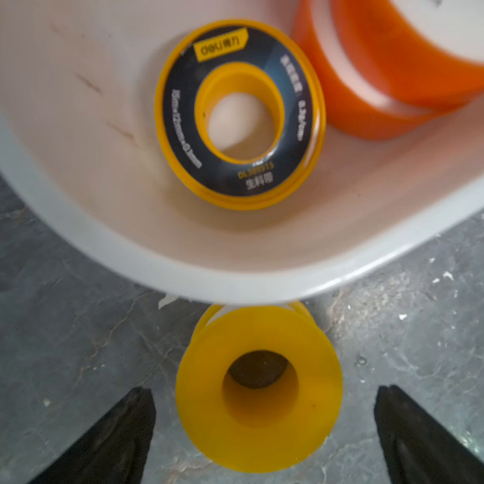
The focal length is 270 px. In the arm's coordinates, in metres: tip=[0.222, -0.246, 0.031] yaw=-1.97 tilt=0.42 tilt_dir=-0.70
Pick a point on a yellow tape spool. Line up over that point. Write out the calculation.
Yellow tape spool: at (256, 429)
Where the gripper would land: (257, 364)
Error right in the picture ~ -0.002 m
Error up in the picture ~ -0.010 m
Picture right, in the arm's axes = (cos(yaw), sin(yaw)) = (cos(-1.97), sin(-1.97)) = (-0.389, -0.921)
Picture up, in the arm's axes = (-sin(yaw), cos(yaw)) = (0.921, -0.389)
Move = error right * picture right + error up * picture up = -0.002 * (-0.389, -0.921) + (-0.010) * (0.921, -0.389) = (-0.008, 0.006) m
Target = tip + move = (0.222, -0.246) + (-0.008, 0.006) = (0.214, -0.240) m
Distance to move = sqrt((-0.008)**2 + 0.006**2) = 0.010 m
Already lined up (within 0.02 m)? 0.010 < 0.02, so yes
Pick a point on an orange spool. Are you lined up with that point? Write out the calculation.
Orange spool: at (372, 116)
Where the gripper would land: (257, 364)
Error right in the picture ~ 0.037 m
Error up in the picture ~ 0.090 m
Picture right, in the arm's axes = (cos(yaw), sin(yaw)) = (cos(-1.97), sin(-1.97)) = (-0.389, -0.921)
Picture up, in the arm's axes = (-sin(yaw), cos(yaw)) = (0.921, -0.389)
Move = error right * picture right + error up * picture up = 0.037 * (-0.389, -0.921) + 0.090 * (0.921, -0.389) = (0.068, -0.069) m
Target = tip + move = (0.222, -0.246) + (0.068, -0.069) = (0.290, -0.315) m
Distance to move = sqrt(0.068**2 + (-0.069)**2) = 0.097 m
Lined up (within 0.02 m)? 0.097 >= 0.02, so no
